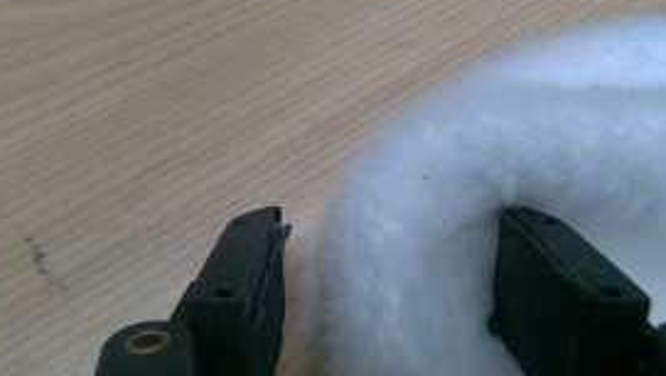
sensor-to-beanie located at (613,146) distance	10 cm.
range to the spot at pixel (301,259)	12 cm.
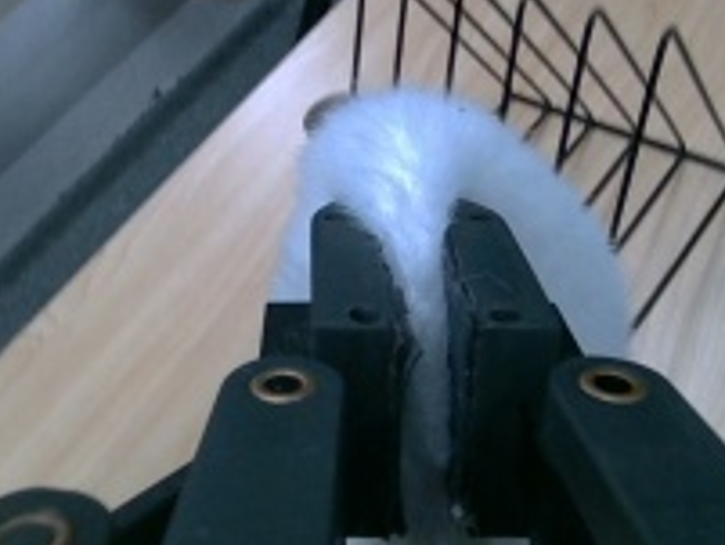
sensor-to-spot at pixel (409,229) distance	11 cm.
range to the spot at pixel (265,467)	6 cm.
